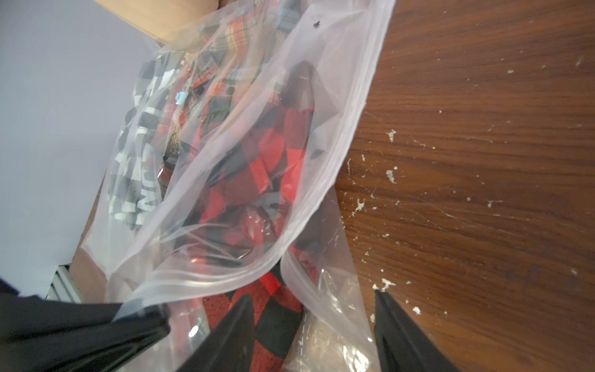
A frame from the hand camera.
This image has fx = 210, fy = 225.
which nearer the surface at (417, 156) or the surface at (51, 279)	The surface at (417, 156).
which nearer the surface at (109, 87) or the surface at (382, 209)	The surface at (382, 209).
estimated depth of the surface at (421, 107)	20.3 cm.
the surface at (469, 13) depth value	19.8 cm.
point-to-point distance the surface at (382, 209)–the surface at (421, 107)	10.1 cm.
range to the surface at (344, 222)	20.9 cm.
